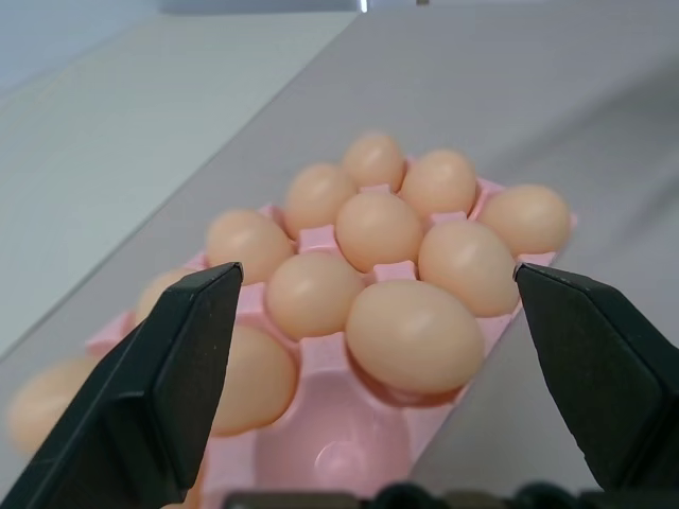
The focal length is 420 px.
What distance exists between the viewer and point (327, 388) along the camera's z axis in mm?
150

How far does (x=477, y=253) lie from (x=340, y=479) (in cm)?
9.8

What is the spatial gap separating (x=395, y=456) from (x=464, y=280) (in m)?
0.069

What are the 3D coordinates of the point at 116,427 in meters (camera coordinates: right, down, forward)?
(-0.031, 0.024, 0.058)

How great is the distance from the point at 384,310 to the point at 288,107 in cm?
30.9

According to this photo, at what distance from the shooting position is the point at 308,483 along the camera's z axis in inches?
5.53

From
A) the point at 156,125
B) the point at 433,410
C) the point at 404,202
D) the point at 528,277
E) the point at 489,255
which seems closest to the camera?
the point at 528,277

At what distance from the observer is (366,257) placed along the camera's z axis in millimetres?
186

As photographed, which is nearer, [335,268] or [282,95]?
[335,268]

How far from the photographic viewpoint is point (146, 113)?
434 mm

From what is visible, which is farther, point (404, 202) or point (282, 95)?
point (282, 95)

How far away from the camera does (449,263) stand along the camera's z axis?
6.56 inches

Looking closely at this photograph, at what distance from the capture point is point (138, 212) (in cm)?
29.9

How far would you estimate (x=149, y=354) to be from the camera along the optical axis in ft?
0.209

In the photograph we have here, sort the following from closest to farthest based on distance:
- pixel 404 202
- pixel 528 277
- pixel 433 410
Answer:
pixel 528 277 < pixel 433 410 < pixel 404 202

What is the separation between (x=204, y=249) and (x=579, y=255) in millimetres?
214

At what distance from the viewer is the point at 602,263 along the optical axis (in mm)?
211

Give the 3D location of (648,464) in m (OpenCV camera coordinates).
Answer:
(0.048, 0.032, 0.063)

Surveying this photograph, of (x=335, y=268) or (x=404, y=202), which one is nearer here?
(x=335, y=268)

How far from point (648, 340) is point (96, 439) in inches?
3.32

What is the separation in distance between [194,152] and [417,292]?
0.911 feet

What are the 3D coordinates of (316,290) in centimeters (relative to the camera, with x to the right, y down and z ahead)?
(-0.9, 1.3, 16.0)

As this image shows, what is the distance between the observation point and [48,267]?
265mm
